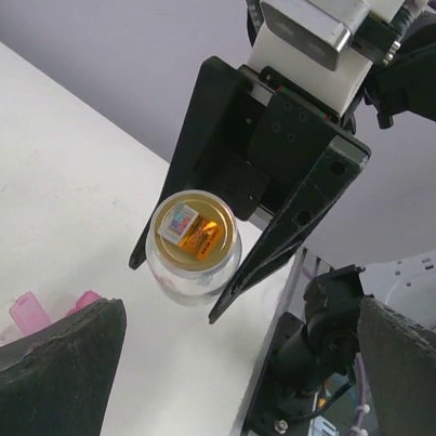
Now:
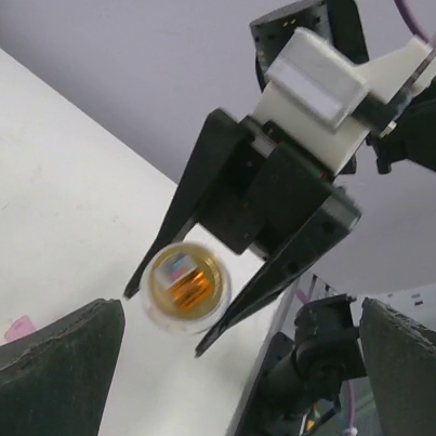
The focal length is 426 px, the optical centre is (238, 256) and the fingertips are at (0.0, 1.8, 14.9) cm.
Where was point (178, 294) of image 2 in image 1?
[188, 246]
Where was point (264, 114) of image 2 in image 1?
[260, 60]
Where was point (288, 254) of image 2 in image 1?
[297, 204]
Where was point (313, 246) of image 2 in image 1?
[323, 192]
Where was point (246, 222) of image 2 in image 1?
[249, 184]
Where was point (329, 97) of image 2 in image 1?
[328, 19]
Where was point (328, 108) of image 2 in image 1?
[327, 31]
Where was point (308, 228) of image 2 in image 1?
[317, 173]
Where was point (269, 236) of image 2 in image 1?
[275, 194]
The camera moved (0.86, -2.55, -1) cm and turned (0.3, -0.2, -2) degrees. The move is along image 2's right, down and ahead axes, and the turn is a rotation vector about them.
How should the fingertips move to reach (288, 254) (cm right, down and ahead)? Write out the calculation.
Same point in image 1: (297, 204)
Lens distortion: small
Without the rotation = (297, 204) rotated by (-0.3, 0.2, 2) degrees = (300, 208)
Disparity in y = 208 - 254 = -46 px
Pixels from centre = 208 - 256 = -48 px
Depth = (focal length × move down - pixels from centre × move ahead) / disparity = (426 × (-2.55) - (-48) × (-1)) / (-46) = (-1086.3 - 48) / (-46) = -1134.3 / (-46) = 24.7 cm
Right of the camera = (x - centre x) × depth / focal length = (288 - 238) × 24.7 / 426 = 2.9 cm
Down from the camera = (y - centre y) × depth / focal length = (254 - 256) × 24.7 / 426 = -0.1 cm
Offset = (right, down, depth) - fingertips = (2.9, -0.1, 24.7) - (0.0, 1.8, 14.9) = (2.9, -1.9, 9.8) cm
Is that point where the fingertips would close? no
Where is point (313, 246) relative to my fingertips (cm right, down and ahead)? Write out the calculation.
Same point in image 1: (323, 192)
Lens distortion: small
Without the rotation = (323, 192) rotated by (-0.3, 0.2, 2) degrees = (327, 197)
Disparity in y = 197 - 246 = -49 px
Pixels from centre = 197 - 256 = -59 px
Depth = (focal length × move down - pixels from centre × move ahead) / disparity = (426 × (-2.55) - (-59) × (-1)) / (-49) = (-1086.3 - 59) / (-49) = -1145.3 / (-49) = 23.4 cm
Right of the camera = (x - centre x) × depth / focal length = (313 - 238) × 23.4 / 426 = 4.1 cm
Down from the camera = (y - centre y) × depth / focal length = (246 - 256) × 23.4 / 426 = -0.5 cm
Offset = (right, down, depth) - fingertips = (4.1, -0.5, 23.4) - (0.0, 1.8, 14.9) = (4.1, -2.3, 8.5) cm
Is that point where the fingertips would close? no
